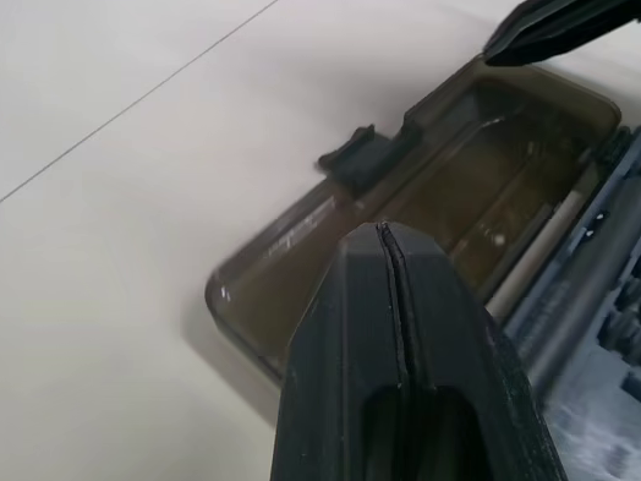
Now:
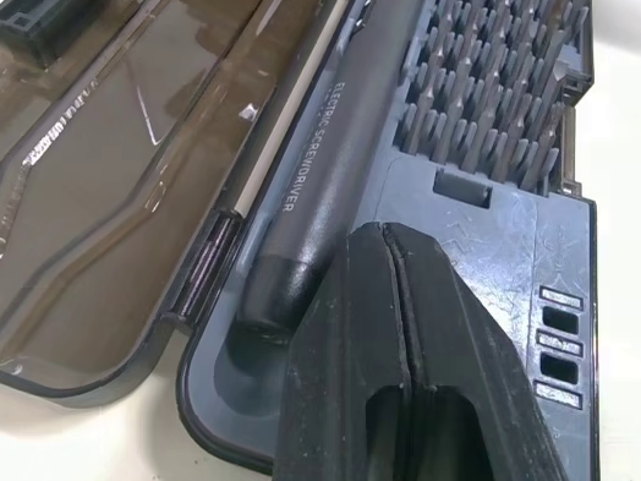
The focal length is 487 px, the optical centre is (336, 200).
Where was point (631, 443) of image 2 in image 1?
out of view
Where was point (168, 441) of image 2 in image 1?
out of view
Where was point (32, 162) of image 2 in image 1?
hidden
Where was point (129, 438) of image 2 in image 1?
out of view
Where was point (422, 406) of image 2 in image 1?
on the gripper
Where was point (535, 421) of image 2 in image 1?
on the gripper
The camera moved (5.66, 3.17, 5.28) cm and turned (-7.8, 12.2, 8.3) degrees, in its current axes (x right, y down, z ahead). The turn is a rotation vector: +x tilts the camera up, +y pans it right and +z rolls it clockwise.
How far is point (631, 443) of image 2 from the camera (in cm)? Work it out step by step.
Same point in image 1: out of view, so can't triangulate
Depth ≈ 10.5 cm
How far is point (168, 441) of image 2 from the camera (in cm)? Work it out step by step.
Same point in image 1: out of view, so can't triangulate
Depth ≈ 9.5 cm
